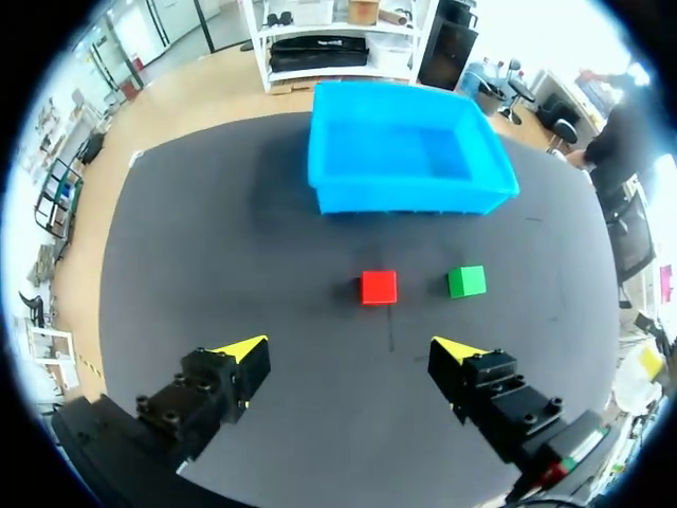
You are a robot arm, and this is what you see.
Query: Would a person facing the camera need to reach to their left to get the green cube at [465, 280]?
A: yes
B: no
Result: A
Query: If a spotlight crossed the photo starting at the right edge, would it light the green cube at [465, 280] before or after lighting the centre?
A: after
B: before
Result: B
